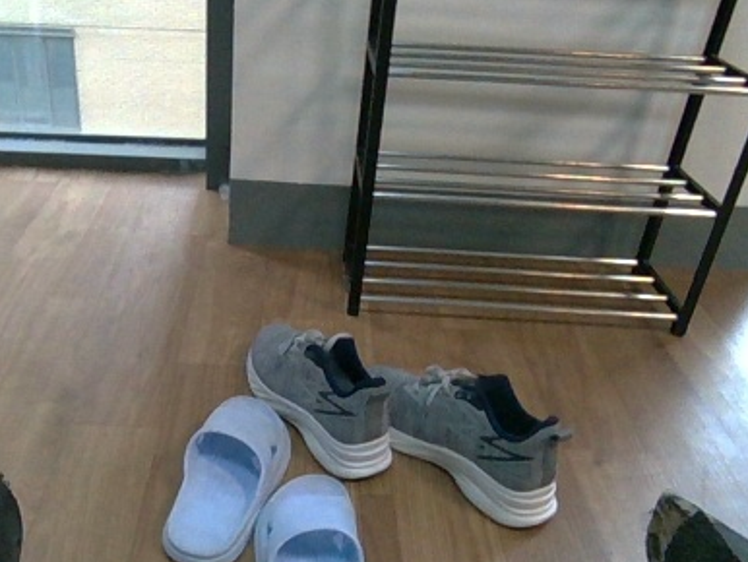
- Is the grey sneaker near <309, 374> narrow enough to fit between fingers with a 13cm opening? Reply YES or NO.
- YES.
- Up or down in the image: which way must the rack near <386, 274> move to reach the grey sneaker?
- Down.
